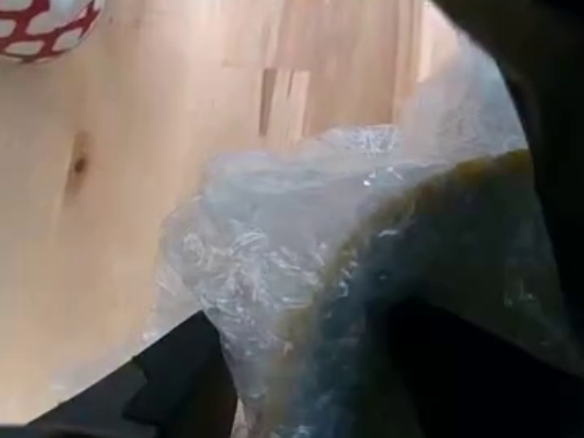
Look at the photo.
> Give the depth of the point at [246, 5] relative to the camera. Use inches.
6.7
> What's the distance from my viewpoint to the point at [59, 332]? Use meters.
0.163
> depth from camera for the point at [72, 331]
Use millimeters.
162
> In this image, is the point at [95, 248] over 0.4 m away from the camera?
No.
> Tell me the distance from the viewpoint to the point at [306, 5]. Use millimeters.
168
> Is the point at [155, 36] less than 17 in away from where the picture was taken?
Yes.
